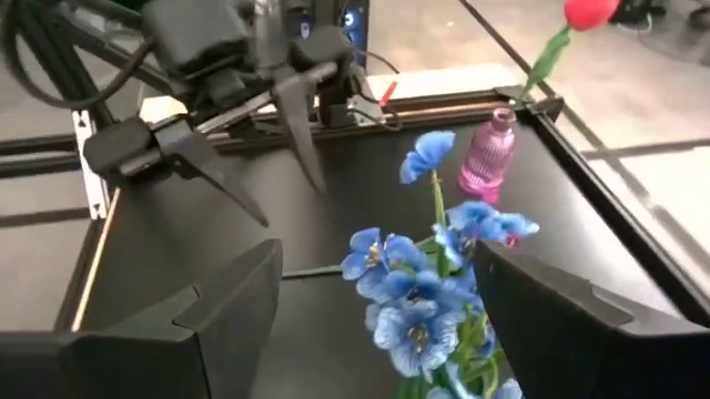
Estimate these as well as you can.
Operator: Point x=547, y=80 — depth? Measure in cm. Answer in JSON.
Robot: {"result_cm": 234.2}
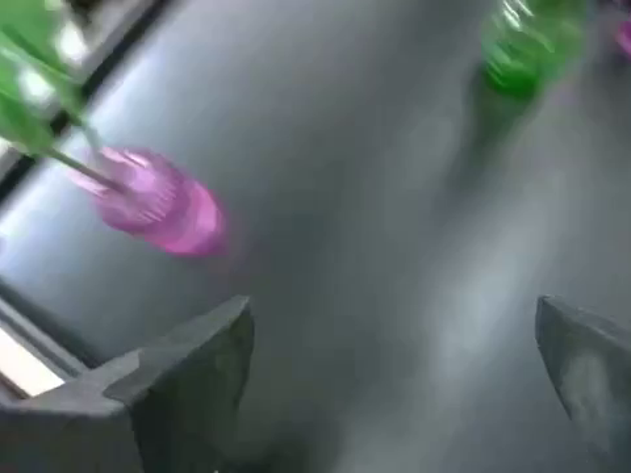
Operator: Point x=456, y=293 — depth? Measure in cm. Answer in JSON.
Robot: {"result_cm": 33.8}
